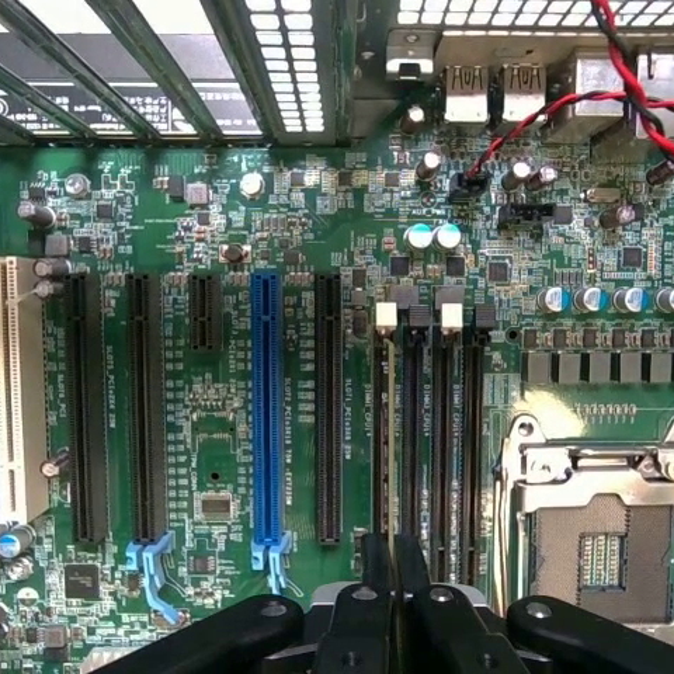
Operator: Give me the range from the camera to the square chip at (80, 576).
Robot: ~19.4 centimeters
Operator: I'd like to know the width of the square chip at (80, 576).
Robot: ~1.2 centimeters
